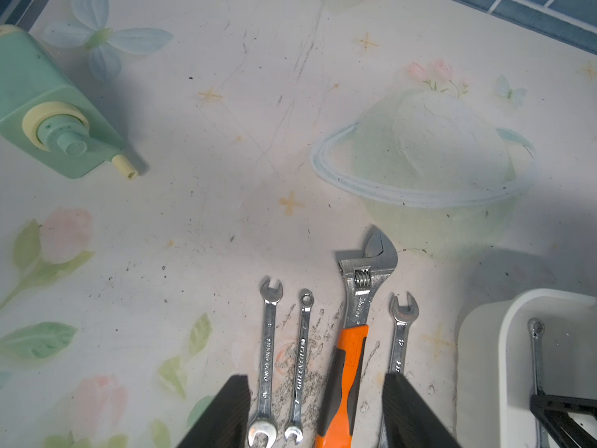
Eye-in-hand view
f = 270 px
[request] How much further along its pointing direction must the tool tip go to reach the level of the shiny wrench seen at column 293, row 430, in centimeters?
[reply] 6 centimeters
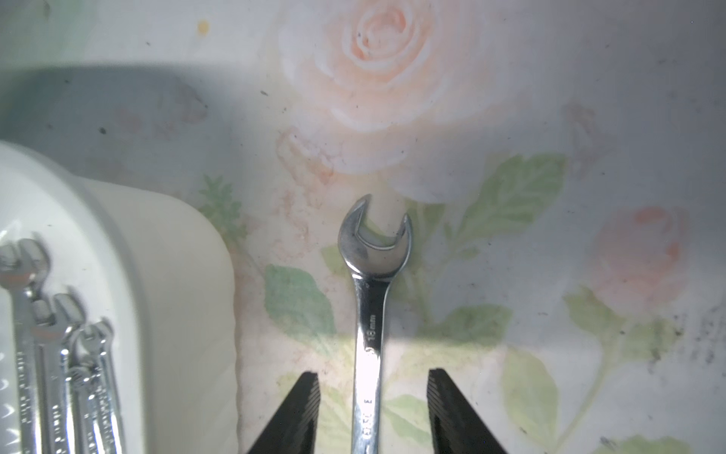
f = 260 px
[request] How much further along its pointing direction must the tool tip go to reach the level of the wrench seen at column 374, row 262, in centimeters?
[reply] 4 centimeters
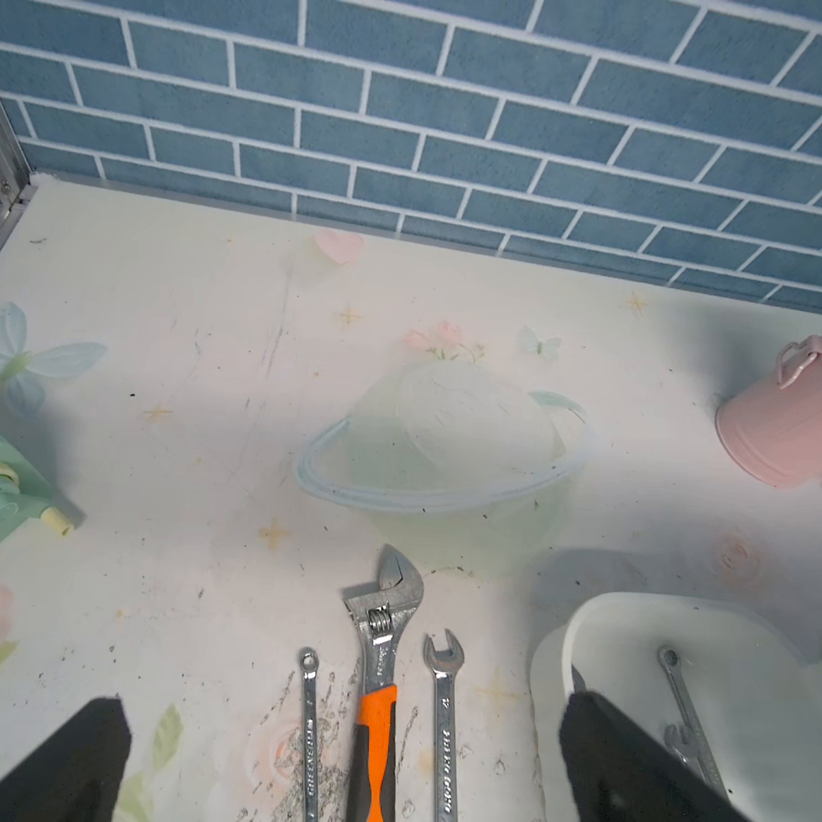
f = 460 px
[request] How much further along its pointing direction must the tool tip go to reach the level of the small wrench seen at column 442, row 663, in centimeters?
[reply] 15 centimeters
